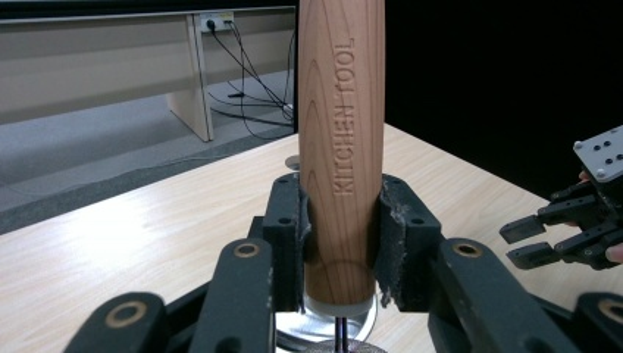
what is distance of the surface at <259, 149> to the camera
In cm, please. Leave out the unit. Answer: 58.1
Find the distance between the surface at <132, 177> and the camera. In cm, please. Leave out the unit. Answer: 159.4
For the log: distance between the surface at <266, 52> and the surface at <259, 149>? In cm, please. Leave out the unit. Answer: 138.2
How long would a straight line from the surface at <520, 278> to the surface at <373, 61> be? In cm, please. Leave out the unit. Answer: 41.2
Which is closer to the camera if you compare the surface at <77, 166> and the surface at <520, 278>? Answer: surface at <520, 278>
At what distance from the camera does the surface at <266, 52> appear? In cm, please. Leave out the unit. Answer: 179.0
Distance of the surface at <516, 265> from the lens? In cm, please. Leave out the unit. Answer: 33.0
